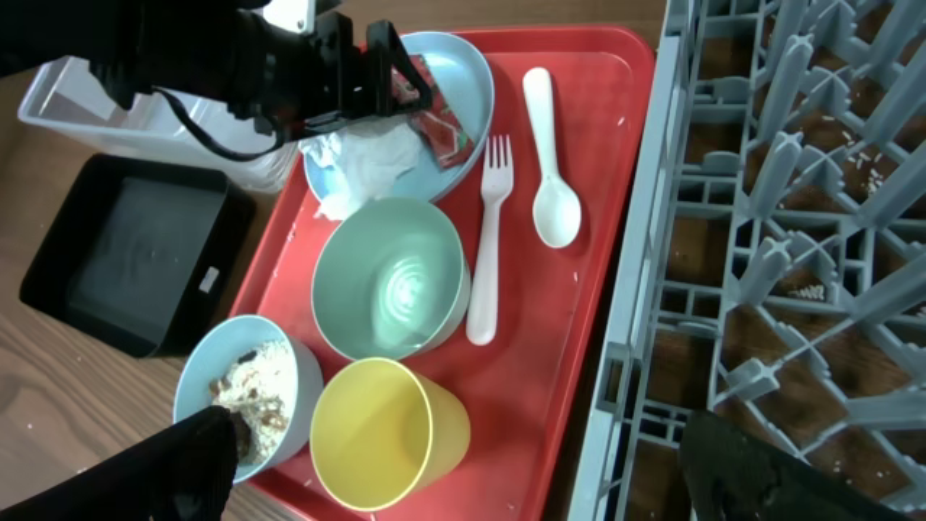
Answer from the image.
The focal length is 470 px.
viewer distance to the white fork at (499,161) = 368 millimeters
the yellow cup offset left or right of the jaws = Left 46 millimeters
the red serving tray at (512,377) forward distance from tips along the approach axis = 182 millimeters
the white spoon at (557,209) distance from fingertips = 259 millimeters
left or right from the fingertips to the red serving tray = Right
